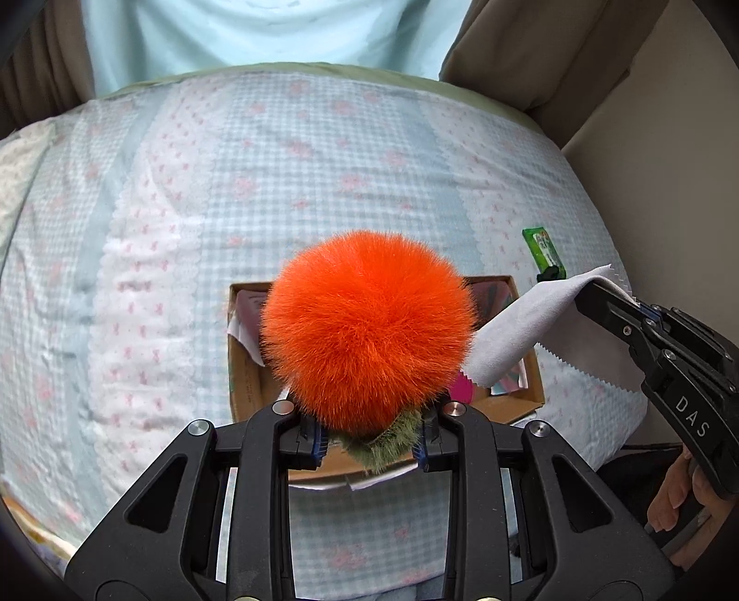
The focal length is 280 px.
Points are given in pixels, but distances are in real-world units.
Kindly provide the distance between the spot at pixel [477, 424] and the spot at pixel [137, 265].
About 431 mm

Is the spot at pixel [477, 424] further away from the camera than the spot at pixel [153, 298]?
No

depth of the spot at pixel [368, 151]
About 474 mm

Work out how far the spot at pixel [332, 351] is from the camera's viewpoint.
About 72 mm

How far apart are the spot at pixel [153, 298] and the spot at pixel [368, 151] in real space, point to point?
About 421 mm

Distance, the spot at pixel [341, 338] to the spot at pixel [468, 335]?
About 37 mm

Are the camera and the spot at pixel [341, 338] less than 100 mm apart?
Yes

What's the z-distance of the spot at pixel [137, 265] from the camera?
About 302 mm

